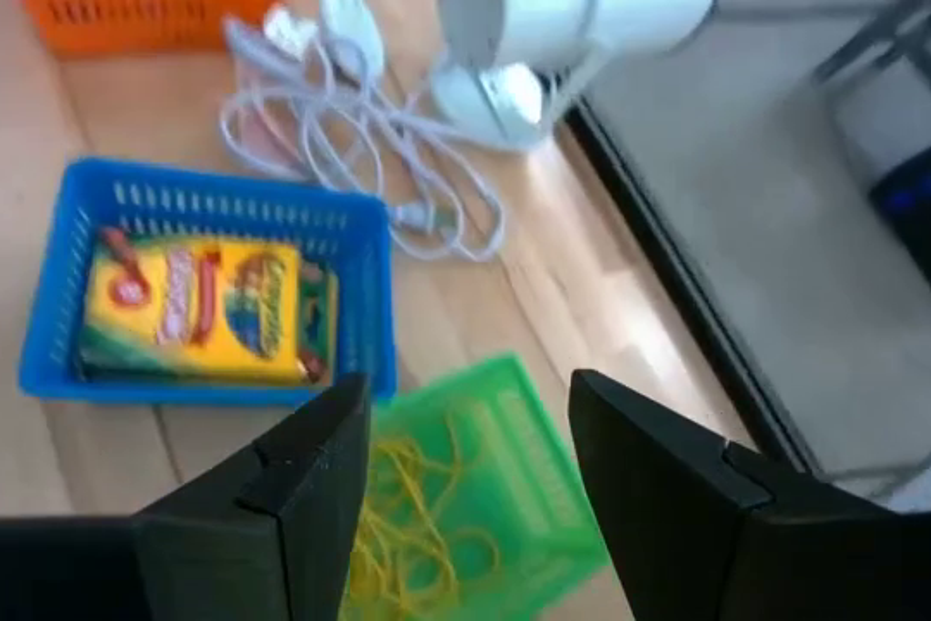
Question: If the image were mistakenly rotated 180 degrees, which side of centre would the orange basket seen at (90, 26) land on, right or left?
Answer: Right

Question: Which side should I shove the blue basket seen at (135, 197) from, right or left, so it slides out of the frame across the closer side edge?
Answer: Right

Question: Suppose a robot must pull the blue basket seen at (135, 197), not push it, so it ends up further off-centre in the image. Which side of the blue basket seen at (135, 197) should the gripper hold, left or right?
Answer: Left

